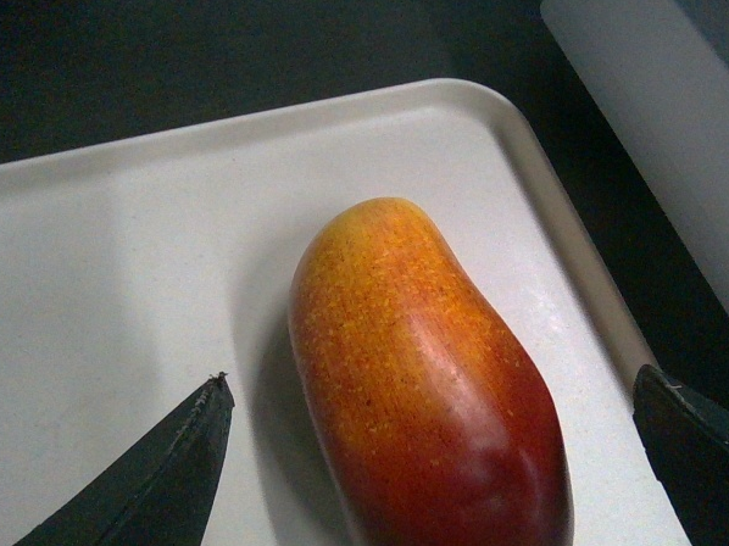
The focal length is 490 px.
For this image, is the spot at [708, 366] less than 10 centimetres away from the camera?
No.
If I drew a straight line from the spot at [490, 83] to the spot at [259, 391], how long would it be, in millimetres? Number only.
165
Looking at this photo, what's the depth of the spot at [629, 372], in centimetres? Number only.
16.2
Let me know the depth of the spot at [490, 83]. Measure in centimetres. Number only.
21.9
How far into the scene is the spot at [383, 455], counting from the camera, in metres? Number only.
0.100
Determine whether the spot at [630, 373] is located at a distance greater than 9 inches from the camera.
No.
